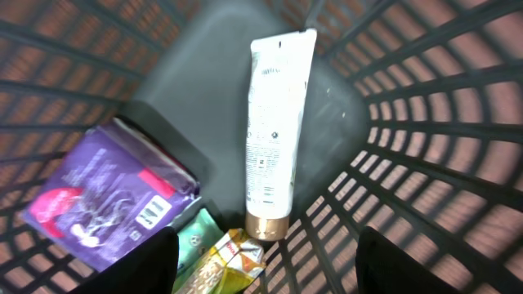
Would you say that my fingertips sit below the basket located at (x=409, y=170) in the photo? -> yes
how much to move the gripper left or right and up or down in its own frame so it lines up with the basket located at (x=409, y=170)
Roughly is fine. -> 12 cm right, 3 cm down
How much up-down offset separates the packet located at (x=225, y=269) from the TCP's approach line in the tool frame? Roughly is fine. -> 16 cm down
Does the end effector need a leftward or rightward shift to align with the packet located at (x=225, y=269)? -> left
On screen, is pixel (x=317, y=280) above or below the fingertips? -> below
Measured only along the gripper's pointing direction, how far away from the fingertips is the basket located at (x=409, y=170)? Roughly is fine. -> 11 cm
